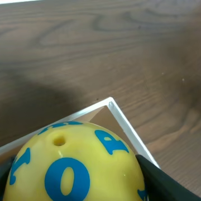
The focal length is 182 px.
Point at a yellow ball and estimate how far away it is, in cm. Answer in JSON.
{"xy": [75, 168], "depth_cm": 6.7}
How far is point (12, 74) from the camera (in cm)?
27.4
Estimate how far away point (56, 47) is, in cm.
32.0
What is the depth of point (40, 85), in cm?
27.9
